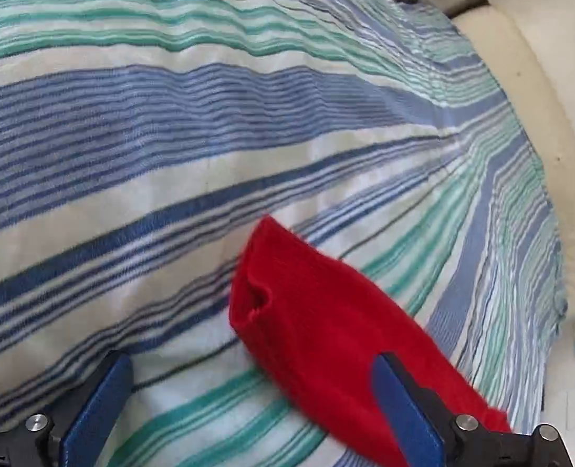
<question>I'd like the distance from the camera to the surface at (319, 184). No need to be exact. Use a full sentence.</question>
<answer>The distance between the lens and the surface at (319, 184) is 18 cm.</answer>
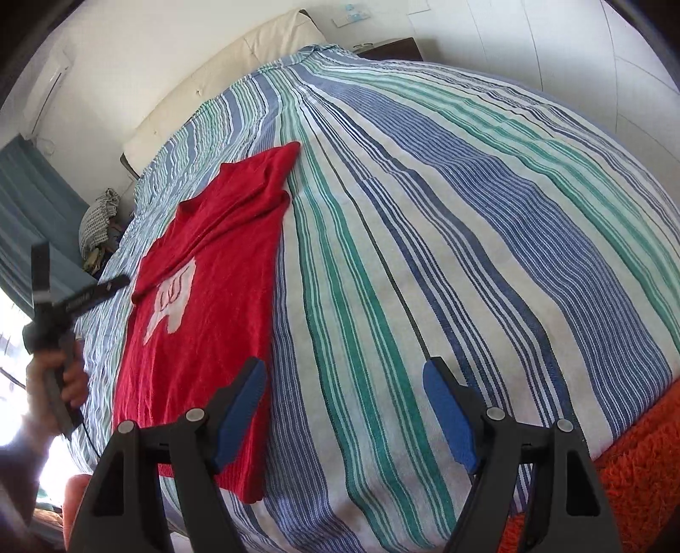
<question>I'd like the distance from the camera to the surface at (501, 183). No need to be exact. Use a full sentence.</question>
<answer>The distance between the lens and the surface at (501, 183) is 16 cm.</answer>
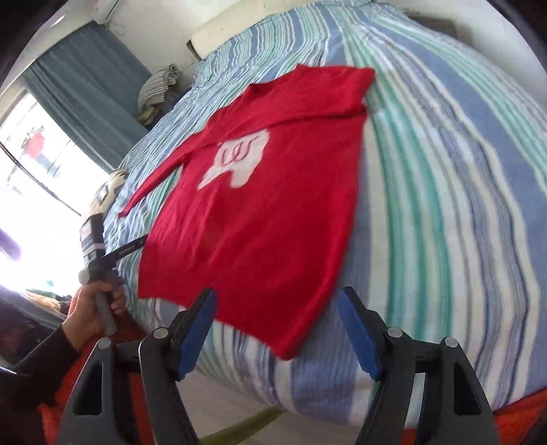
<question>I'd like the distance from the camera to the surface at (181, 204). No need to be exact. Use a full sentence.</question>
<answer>The distance between the lens and the surface at (181, 204) is 33 cm.</answer>
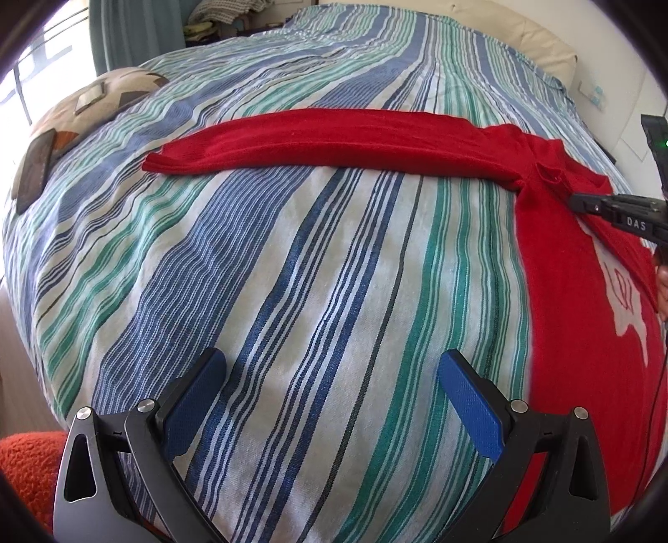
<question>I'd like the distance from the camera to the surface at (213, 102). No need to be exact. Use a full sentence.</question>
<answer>The distance between the lens and the surface at (213, 102) is 25 cm.</answer>
